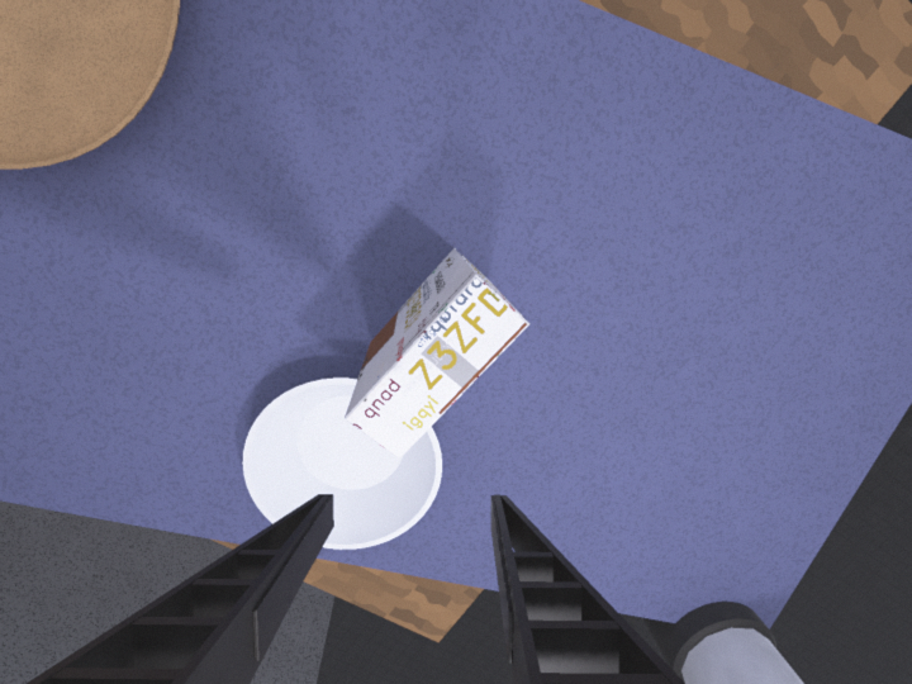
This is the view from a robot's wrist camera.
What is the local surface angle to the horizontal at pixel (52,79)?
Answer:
~0 deg
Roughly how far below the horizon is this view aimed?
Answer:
~72 deg
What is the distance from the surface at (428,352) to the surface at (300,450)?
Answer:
~0.172 m
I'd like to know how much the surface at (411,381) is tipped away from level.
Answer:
~0 deg
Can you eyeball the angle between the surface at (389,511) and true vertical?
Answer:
~34 deg
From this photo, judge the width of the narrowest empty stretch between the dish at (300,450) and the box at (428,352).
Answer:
~0.004 m
